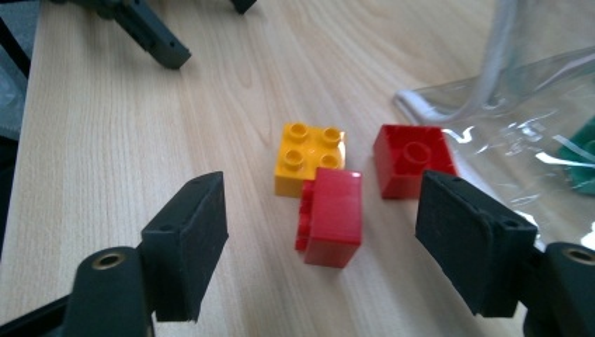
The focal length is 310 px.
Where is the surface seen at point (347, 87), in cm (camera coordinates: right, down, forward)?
(3.3, -5.3, 20.0)

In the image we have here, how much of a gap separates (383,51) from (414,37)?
1.35 inches

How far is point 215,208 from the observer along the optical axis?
87 mm

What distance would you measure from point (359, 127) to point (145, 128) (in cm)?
12.3

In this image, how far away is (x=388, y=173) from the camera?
143 mm

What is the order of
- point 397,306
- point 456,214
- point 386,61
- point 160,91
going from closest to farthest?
point 456,214 < point 397,306 < point 160,91 < point 386,61

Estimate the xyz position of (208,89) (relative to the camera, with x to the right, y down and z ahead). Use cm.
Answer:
(-5.6, -5.0, 19.1)

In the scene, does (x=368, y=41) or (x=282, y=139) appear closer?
(x=282, y=139)

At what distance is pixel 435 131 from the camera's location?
0.15 m

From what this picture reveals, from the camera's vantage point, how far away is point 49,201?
0.469 feet

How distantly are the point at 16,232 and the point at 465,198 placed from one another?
0.583 ft

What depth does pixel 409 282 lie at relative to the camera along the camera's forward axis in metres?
0.13

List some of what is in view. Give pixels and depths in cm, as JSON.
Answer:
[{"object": "yellow brick", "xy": [302, 159], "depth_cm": 13.7}]

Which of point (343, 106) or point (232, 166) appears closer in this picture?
point (232, 166)

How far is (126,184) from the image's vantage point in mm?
151

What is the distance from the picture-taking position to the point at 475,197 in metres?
0.08

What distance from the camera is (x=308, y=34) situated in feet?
0.76

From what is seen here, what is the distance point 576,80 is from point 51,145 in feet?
1.12
